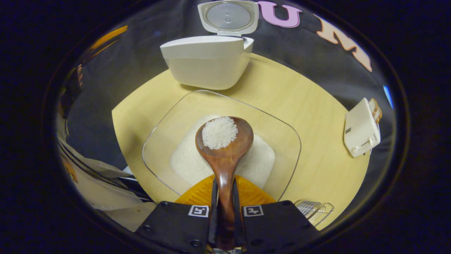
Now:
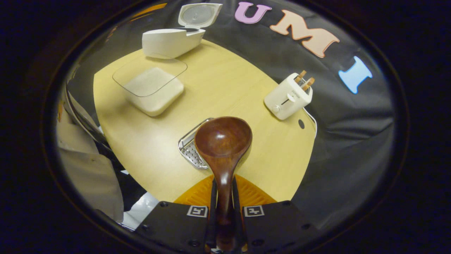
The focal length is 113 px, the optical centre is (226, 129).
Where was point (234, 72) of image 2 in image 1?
[310, 102]
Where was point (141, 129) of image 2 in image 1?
hidden
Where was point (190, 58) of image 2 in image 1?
[250, 84]
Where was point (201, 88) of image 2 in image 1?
[291, 141]
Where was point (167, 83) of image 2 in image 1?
hidden
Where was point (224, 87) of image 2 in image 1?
[312, 132]
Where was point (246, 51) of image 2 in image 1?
[298, 64]
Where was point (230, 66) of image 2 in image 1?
[301, 92]
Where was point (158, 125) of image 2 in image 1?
hidden
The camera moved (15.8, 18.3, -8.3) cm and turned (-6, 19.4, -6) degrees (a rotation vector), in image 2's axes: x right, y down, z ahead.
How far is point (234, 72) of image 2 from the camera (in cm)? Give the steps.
Same point in image 1: (310, 102)
Lens distortion: too large to triangulate
Depth ≈ 47.2 cm
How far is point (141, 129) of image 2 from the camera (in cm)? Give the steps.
Same point in image 1: hidden, so can't triangulate
Depth ≈ 26.2 cm
